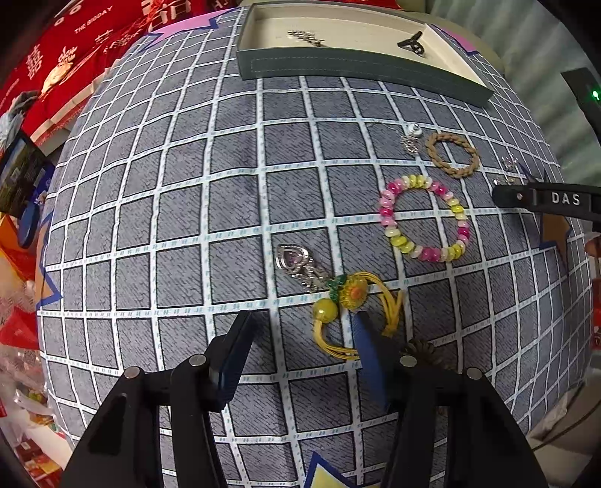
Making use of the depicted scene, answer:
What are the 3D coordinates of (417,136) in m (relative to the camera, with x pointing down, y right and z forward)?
(-0.099, 0.094, 0.154)

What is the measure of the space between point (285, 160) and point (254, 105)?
0.212 ft

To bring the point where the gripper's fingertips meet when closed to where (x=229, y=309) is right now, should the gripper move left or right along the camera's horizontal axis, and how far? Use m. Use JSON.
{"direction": "left", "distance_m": 0.042}

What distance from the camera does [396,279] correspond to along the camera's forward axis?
0.432 ft

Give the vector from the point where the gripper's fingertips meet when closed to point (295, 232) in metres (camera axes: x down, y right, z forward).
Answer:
(-0.049, -0.004, 0.005)

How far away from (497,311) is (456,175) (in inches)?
4.42

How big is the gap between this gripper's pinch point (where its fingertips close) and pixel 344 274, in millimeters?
34

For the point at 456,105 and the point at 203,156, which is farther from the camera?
the point at 456,105

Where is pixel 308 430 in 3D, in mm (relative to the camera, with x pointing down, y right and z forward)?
(104, 3, 111)

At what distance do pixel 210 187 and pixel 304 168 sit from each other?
6.4 cm

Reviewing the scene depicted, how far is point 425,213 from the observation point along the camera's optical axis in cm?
14.1

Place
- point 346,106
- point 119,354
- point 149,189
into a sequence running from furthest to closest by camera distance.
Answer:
point 346,106 → point 149,189 → point 119,354

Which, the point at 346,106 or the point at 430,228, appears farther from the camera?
the point at 346,106

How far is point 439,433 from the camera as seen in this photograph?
109 millimetres

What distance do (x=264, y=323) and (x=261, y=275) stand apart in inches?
1.06

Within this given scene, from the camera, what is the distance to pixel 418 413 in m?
0.048

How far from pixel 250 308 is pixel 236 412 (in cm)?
6.6

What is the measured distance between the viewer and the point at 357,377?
11.9 cm

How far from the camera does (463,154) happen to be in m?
0.158

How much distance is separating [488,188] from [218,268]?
227 mm

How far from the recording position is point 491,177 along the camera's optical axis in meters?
0.155

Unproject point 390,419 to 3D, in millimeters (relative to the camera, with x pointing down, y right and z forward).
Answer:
(103, 55, 112)

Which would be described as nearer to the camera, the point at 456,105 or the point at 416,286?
the point at 416,286

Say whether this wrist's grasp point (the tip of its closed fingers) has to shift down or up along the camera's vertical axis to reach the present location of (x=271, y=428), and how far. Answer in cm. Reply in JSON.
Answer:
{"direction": "down", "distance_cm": 6.7}

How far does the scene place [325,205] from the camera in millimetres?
139

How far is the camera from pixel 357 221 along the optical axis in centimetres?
13.8

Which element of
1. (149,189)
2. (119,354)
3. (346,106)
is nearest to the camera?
(119,354)
